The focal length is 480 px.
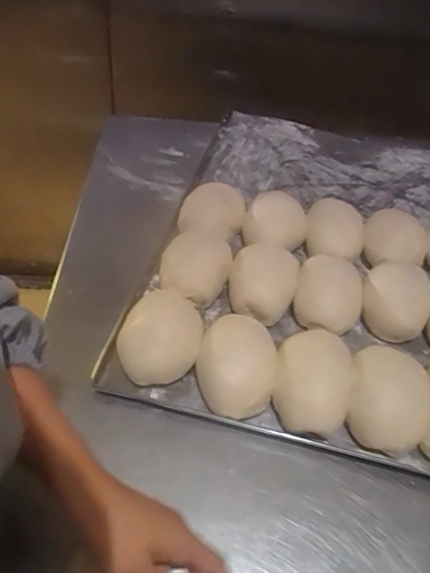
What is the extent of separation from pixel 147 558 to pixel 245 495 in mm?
144

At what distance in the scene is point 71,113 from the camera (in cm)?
144.1

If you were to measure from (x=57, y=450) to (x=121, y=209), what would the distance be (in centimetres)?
57.1

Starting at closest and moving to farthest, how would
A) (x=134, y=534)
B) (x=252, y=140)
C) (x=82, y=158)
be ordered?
(x=134, y=534) → (x=252, y=140) → (x=82, y=158)

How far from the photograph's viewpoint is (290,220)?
0.737 meters

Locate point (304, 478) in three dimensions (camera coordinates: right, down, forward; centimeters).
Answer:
(9.1, 19.6, 48.4)

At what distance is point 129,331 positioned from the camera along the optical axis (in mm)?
544

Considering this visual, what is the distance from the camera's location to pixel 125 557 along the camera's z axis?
0.339 metres

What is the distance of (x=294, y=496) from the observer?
468mm

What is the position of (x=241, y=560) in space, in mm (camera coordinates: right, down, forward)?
(24, 248, 427)

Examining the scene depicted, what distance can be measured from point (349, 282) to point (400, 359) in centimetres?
12.2

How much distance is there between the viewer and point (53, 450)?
353mm

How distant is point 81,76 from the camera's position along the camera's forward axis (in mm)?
1399

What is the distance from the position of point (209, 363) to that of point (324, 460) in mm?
160

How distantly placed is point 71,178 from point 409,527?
1.344 meters

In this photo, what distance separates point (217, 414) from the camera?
51.1cm

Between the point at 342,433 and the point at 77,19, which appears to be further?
the point at 77,19

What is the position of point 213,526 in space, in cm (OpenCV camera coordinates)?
(-0.1, 22.6, 44.5)

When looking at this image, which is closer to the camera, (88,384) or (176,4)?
(88,384)

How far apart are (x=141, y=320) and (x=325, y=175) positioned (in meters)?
0.519

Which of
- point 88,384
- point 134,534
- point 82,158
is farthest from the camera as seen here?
point 82,158

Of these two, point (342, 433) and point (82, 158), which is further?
point (82, 158)

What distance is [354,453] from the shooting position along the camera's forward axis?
19.69 inches
